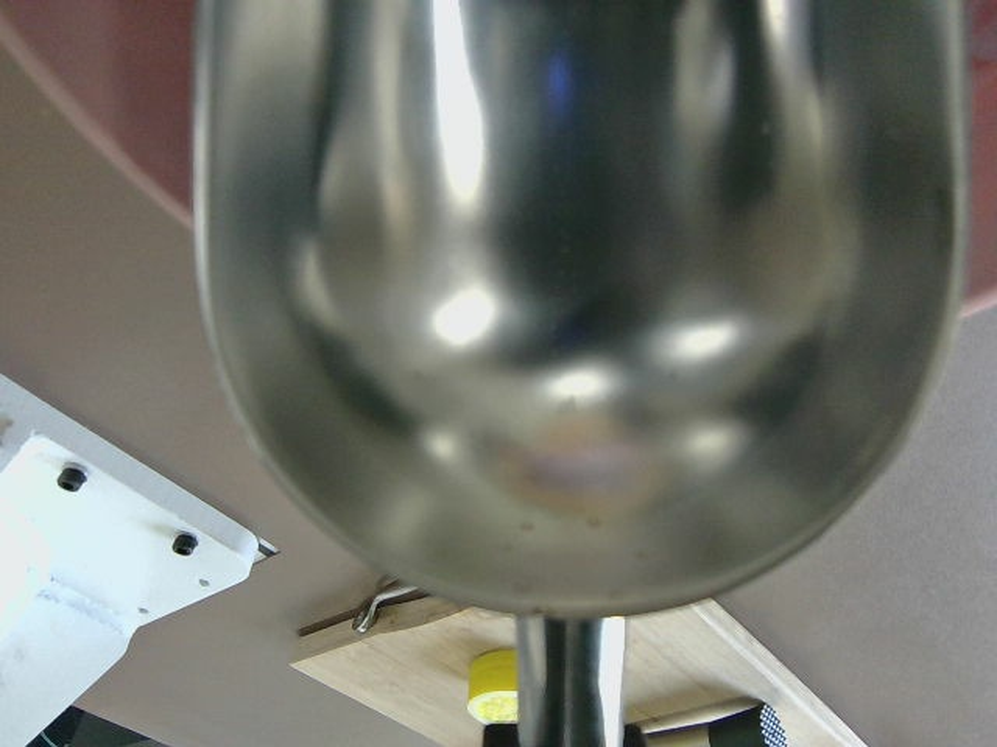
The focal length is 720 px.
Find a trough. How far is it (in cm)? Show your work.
Position in the image: (575, 279)
Edges: (221, 373), (932, 373)
Span in pixels = 932 - 221 = 711 px
Real span ~ 11.6 cm
Depth = focal length * real span / span in pixels = 720 * 11.6 / 711 = 11.7 cm
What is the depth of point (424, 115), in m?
0.121
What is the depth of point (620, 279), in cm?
11.8
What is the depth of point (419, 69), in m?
0.121
